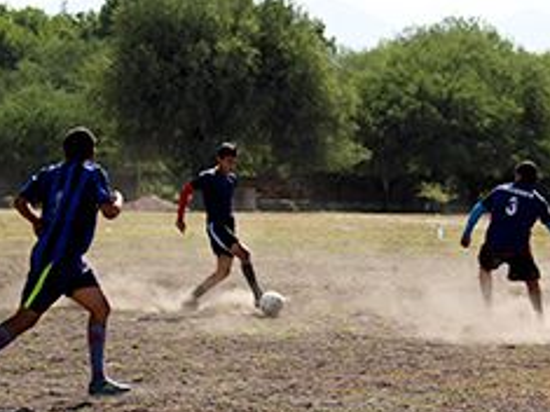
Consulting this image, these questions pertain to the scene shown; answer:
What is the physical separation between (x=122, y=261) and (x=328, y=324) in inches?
562

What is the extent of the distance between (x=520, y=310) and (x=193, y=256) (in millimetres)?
16435

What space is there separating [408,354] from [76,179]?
4.76 metres

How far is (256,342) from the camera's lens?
1853 cm

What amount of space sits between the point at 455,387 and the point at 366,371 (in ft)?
4.70

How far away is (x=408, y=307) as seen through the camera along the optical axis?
932 inches

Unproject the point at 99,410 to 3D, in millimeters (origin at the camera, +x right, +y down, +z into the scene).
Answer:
(-1298, 1522, 13308)

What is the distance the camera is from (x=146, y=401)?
45.4 ft

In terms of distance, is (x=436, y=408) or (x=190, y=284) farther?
(x=190, y=284)

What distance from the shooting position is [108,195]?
14.1 m

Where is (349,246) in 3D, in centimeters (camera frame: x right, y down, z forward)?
(185, 101, 4371)

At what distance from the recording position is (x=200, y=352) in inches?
689

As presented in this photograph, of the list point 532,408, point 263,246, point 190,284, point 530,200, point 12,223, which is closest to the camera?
point 532,408

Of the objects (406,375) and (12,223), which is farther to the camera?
(12,223)

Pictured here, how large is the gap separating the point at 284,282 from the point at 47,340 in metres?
11.0

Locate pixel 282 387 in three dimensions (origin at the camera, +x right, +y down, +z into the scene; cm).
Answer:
(6, 151, 1480)

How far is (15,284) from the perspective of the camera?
91.5 feet

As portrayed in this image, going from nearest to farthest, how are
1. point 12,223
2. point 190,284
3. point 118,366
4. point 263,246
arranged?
point 118,366 < point 190,284 < point 263,246 < point 12,223

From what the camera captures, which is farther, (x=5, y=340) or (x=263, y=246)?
(x=263, y=246)

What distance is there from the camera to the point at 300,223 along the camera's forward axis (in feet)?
211

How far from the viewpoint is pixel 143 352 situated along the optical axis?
17477mm

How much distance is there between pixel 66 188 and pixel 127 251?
24916 millimetres

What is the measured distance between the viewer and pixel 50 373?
51.3 feet
